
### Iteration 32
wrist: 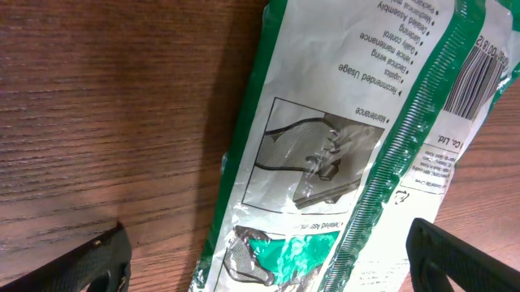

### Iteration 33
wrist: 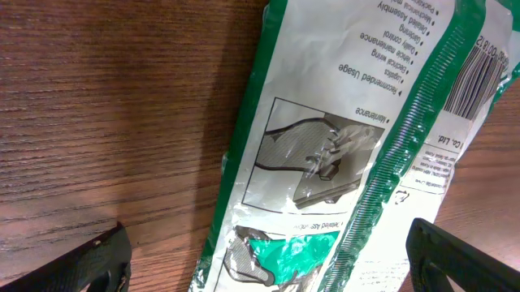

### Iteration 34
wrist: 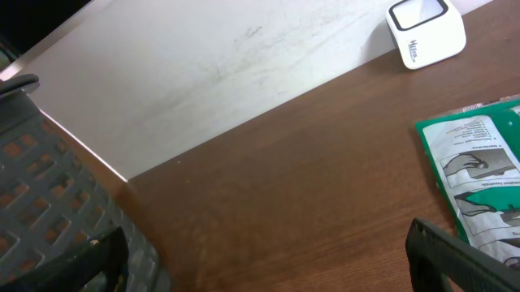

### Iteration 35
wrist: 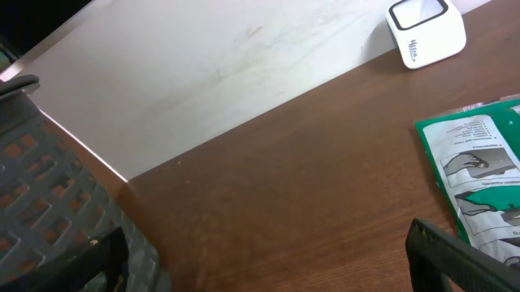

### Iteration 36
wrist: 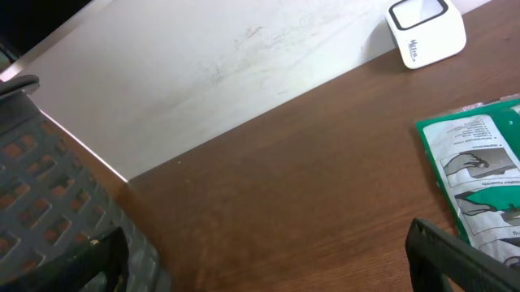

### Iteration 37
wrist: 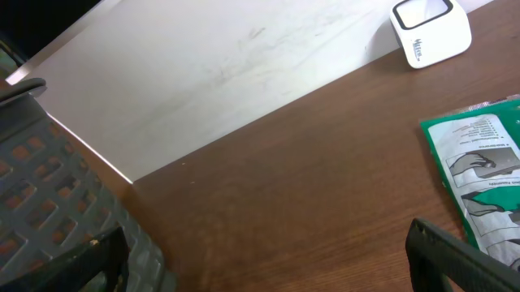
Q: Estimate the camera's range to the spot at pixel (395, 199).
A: Approx. 276 mm.
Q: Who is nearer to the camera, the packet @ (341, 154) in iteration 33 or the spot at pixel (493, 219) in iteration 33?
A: The packet @ (341, 154) in iteration 33.
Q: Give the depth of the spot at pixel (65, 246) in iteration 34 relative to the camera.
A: Approx. 245 mm.
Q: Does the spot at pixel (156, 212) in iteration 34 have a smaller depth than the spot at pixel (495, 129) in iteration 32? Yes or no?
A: No.
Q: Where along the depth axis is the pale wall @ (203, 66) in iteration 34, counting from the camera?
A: Approx. 580 mm.
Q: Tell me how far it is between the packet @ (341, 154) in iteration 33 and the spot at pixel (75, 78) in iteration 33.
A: Approx. 92 mm.
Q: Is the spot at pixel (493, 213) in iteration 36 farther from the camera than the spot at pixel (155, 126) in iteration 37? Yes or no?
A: No.
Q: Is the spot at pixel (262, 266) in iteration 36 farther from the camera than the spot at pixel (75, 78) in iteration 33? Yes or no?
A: Yes.
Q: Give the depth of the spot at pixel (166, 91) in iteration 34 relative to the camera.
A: Approx. 613 mm.
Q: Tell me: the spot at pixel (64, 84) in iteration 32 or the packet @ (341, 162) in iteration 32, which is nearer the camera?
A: The spot at pixel (64, 84) in iteration 32.
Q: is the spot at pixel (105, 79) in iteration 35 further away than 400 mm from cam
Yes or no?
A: Yes.
